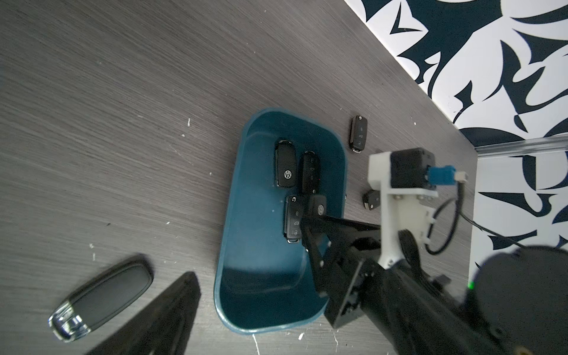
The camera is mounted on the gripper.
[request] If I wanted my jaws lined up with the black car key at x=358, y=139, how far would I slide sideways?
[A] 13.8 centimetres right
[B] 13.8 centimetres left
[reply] A
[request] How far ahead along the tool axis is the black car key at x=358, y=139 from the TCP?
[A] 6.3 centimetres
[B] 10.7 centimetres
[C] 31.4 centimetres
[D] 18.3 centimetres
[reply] C
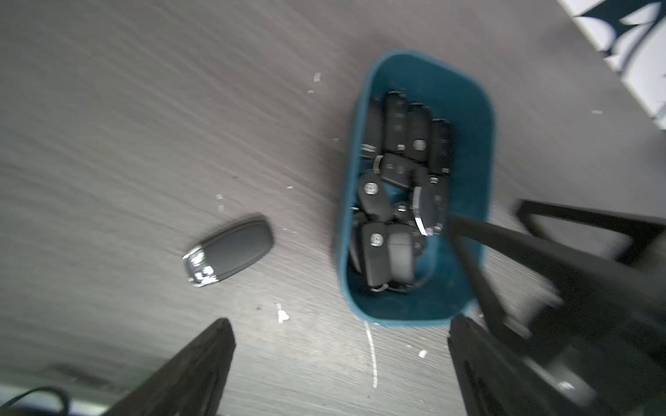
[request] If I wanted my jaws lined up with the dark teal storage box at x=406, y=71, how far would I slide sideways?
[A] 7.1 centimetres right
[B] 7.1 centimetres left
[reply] A
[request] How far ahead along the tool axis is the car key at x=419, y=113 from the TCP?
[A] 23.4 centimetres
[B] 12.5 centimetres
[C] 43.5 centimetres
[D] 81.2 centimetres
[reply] A
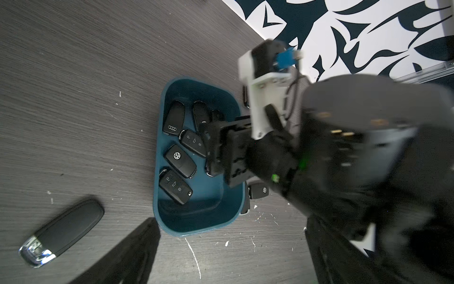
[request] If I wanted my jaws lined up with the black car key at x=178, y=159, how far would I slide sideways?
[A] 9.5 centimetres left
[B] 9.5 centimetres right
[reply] A
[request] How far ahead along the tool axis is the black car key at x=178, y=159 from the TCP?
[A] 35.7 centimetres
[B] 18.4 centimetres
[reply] B
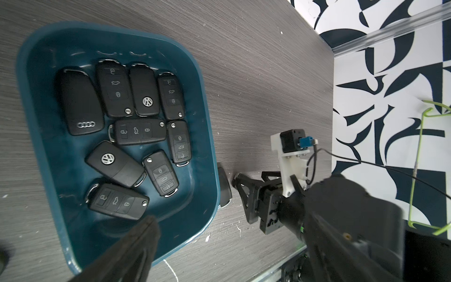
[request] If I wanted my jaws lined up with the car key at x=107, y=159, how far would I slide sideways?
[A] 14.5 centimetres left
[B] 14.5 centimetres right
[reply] A
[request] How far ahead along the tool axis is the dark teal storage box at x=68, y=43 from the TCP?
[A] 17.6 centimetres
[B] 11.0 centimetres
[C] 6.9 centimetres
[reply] B
